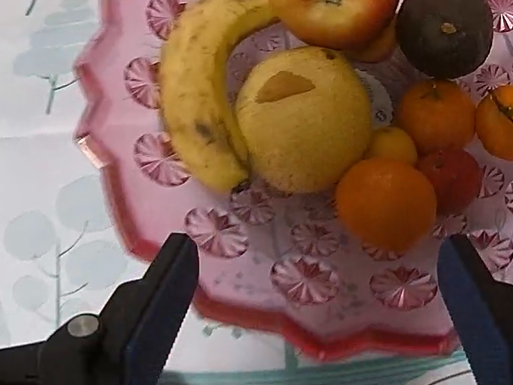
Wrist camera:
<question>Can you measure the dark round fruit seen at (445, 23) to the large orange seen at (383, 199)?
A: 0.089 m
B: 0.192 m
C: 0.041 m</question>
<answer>A</answer>
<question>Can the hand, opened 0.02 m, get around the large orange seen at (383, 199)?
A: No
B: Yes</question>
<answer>A</answer>
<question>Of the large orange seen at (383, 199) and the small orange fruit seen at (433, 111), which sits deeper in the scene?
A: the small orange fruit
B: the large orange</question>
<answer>A</answer>
